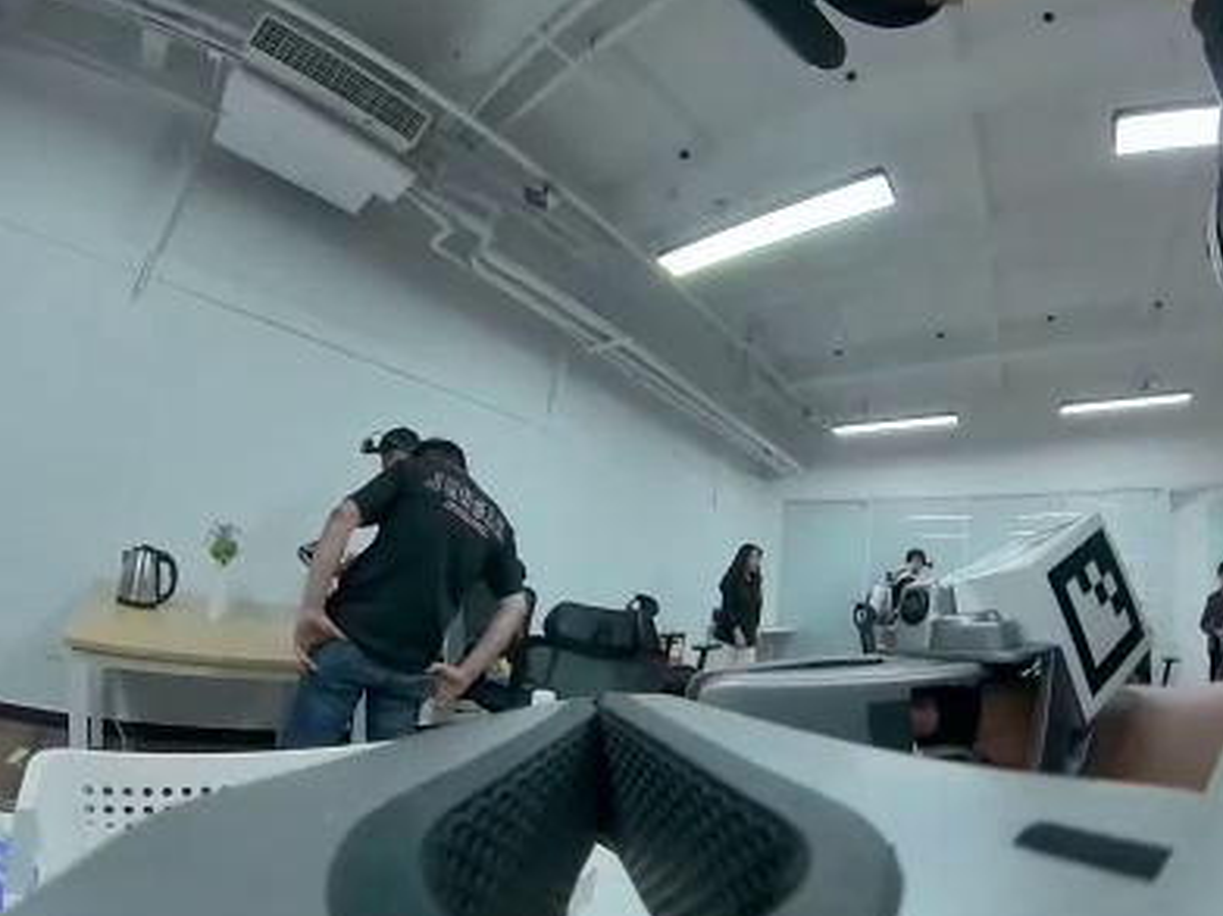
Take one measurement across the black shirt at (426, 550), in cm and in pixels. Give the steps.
Real span ≈ 57.0 cm
Edge pixels: (337, 625), (489, 499)
Span in the image = √((489 − 337)² + (625 − 499)²) = 197 px
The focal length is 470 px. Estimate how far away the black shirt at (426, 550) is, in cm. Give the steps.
Depth = focal length × real span ÷ span in the image = 470 × 57.0 ÷ 197 = 136.0 cm
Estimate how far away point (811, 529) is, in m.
5.671
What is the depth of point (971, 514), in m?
4.503
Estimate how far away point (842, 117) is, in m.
2.165
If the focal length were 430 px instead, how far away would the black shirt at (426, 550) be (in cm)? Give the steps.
Depth = focal length × real span ÷ span in the image = 430 × 57.0 ÷ 197 = 124.4 cm
